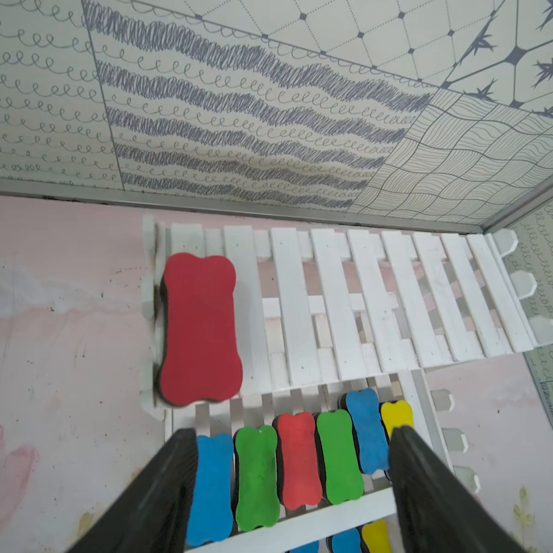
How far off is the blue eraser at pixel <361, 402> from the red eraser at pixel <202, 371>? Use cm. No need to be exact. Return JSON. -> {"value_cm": 22}
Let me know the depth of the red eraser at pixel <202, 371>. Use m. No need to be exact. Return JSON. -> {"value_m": 0.15}
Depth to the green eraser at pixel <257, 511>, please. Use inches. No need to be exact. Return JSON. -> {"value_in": 10}
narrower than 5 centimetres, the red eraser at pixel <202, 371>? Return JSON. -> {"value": true}
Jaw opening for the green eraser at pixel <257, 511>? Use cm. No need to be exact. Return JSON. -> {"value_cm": 3}
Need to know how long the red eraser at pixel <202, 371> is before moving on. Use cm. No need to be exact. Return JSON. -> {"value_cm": 7}
